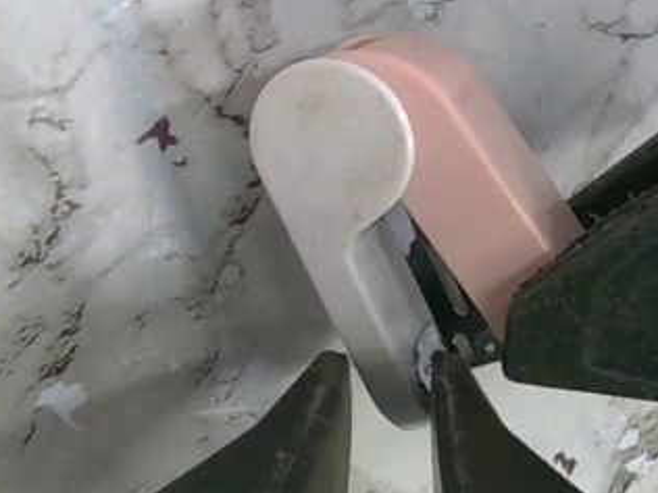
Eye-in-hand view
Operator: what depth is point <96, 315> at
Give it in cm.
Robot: Approx. 15.5 cm
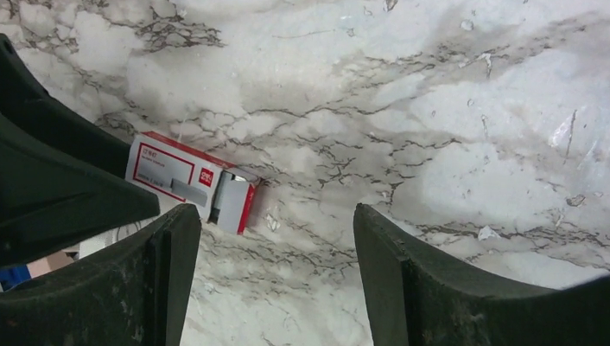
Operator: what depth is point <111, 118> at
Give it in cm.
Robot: Approx. 26.6 cm
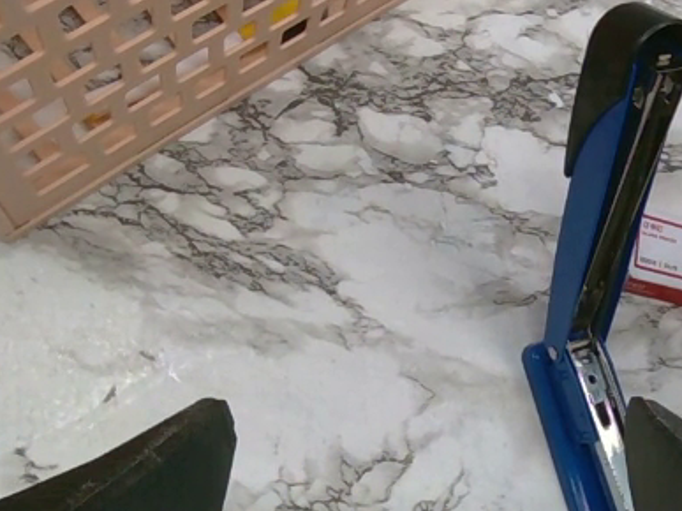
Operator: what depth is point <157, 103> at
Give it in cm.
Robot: Approx. 30.1 cm
